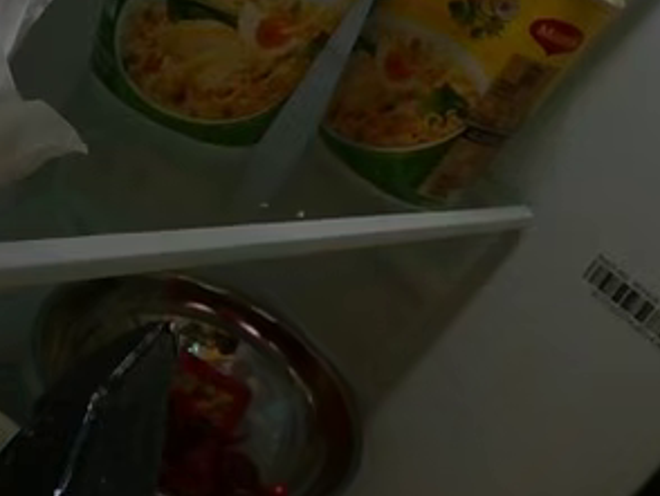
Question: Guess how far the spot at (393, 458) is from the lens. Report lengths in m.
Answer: 0.507

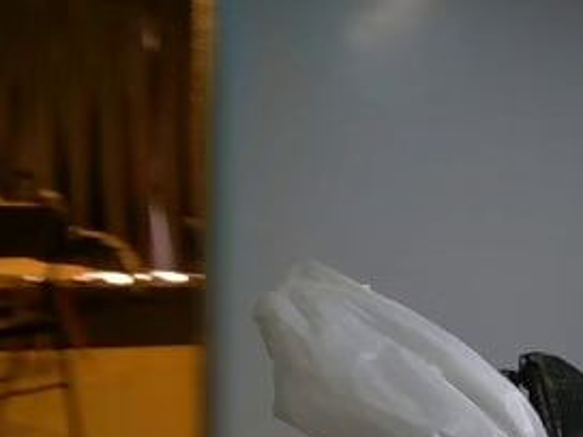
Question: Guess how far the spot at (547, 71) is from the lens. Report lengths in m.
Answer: 0.242

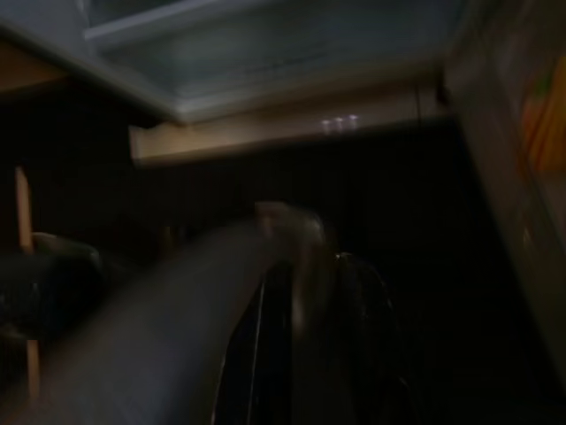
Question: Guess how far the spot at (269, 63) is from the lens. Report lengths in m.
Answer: 0.562

